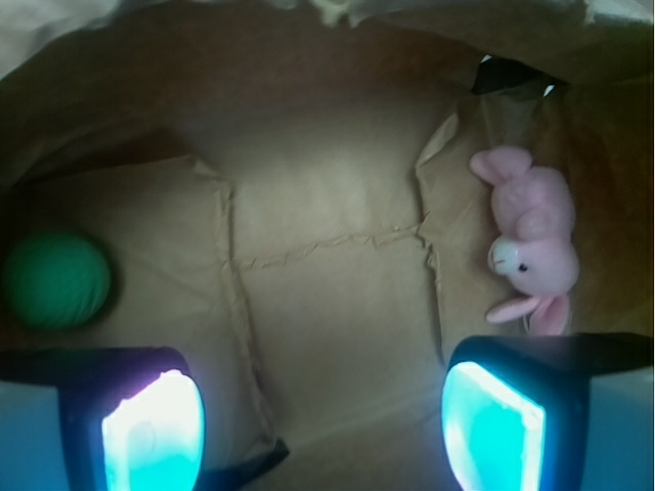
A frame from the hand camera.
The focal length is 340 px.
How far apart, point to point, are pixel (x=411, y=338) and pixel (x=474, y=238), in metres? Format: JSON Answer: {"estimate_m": 0.069}
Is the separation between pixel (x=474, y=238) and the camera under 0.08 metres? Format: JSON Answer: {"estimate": false}
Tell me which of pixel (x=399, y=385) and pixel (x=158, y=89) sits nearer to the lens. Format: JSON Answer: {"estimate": "pixel (x=158, y=89)"}
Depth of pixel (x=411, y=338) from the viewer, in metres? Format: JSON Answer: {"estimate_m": 0.190}
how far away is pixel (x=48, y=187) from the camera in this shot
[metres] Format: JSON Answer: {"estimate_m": 0.168}
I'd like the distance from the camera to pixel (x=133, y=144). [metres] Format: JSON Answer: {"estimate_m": 0.173}
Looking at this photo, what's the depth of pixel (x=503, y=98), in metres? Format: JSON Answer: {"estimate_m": 0.181}
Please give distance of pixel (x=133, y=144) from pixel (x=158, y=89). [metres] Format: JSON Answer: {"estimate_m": 0.038}
